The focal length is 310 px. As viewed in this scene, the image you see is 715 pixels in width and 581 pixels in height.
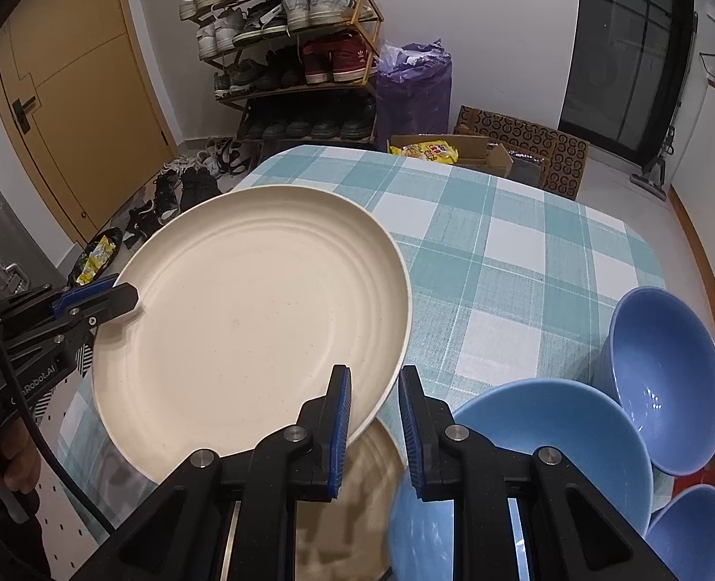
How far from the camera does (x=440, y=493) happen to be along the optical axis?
0.062 metres

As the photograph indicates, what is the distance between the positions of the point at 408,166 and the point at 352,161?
0.307 feet

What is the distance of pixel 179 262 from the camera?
19.4cm

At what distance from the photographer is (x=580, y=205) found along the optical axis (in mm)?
374

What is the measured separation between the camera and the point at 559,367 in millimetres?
241

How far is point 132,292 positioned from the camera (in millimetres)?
164

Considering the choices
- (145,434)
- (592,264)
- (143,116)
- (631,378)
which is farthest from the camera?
(143,116)

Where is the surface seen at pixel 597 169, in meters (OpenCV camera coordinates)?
(1.310, -0.687, 1.209)

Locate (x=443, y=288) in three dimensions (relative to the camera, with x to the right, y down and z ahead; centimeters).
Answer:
(8.8, -0.2, 31.0)

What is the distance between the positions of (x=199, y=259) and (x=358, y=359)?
0.433 ft

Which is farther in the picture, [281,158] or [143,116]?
[143,116]

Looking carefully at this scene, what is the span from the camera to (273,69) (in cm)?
87.2

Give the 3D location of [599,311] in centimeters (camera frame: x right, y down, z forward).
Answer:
(27.3, 2.2, 26.8)

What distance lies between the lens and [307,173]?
0.472 meters

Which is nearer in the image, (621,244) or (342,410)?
(342,410)

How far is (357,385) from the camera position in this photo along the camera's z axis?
14.2 cm

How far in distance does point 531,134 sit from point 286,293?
3.527 feet

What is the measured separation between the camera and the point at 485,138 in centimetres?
80.6

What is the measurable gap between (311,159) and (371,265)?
40.2 cm

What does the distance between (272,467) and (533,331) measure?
28.3 centimetres

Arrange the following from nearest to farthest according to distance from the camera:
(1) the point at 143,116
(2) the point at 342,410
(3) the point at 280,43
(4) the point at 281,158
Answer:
(2) the point at 342,410 < (4) the point at 281,158 < (3) the point at 280,43 < (1) the point at 143,116

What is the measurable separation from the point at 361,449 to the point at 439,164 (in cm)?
42.5

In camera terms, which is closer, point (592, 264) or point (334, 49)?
point (592, 264)
